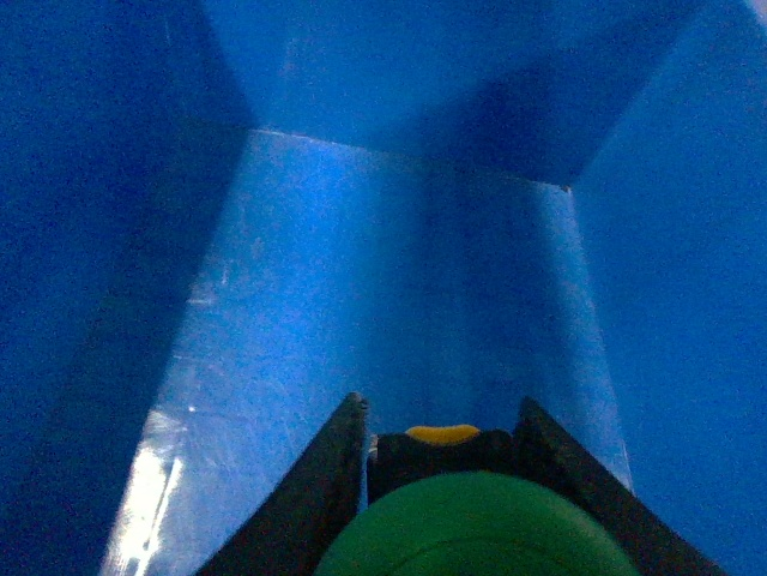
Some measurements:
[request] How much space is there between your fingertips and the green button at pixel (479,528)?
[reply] Approximately 0.041m.
